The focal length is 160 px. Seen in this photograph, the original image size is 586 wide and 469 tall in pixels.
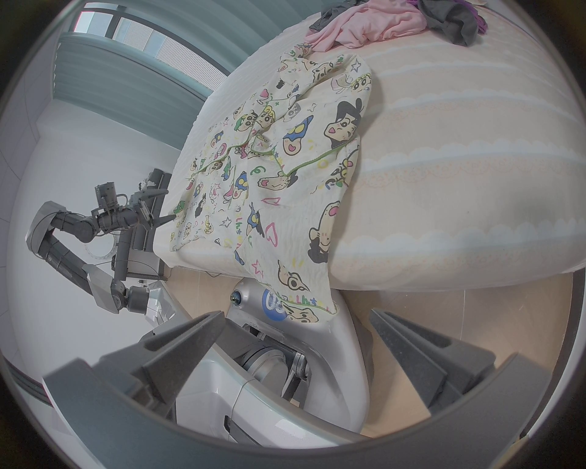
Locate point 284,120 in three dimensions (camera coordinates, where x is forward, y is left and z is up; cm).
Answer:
(22.8, 1.2, 19.0)

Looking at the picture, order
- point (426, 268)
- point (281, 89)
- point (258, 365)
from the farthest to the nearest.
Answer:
1. point (281, 89)
2. point (258, 365)
3. point (426, 268)

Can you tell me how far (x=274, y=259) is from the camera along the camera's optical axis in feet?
0.600

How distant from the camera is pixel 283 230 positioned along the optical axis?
0.151 metres

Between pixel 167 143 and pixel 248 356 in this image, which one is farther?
pixel 167 143

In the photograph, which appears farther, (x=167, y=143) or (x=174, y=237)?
(x=167, y=143)

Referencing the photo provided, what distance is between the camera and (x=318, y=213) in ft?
0.448

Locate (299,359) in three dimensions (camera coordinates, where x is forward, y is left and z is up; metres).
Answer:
(0.366, -0.020, -0.345)

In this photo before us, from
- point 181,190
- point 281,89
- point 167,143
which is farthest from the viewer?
point 167,143

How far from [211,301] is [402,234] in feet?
3.978

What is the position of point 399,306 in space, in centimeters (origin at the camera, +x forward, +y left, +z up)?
(40.4, -33.1, -22.1)

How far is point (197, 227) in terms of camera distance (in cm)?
32.9

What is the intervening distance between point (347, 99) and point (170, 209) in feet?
2.562

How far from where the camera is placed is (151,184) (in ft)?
5.517

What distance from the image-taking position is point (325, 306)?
157 mm

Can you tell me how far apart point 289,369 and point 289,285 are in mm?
377

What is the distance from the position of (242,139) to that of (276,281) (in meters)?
0.275

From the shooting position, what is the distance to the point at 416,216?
0.346ft

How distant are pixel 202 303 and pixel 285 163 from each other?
130.0cm

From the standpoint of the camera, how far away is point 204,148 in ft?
1.470

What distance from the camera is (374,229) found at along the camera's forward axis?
4.94 inches

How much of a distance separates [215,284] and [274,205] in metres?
1.059

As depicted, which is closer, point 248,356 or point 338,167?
point 338,167
